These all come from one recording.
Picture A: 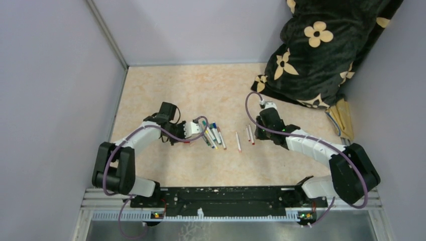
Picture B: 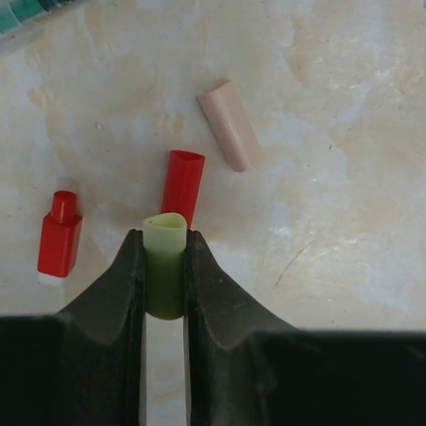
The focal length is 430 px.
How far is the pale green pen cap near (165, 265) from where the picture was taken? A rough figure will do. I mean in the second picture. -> Approx. 13 centimetres.
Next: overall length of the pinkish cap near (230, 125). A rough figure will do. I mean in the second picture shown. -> Approx. 3 centimetres.
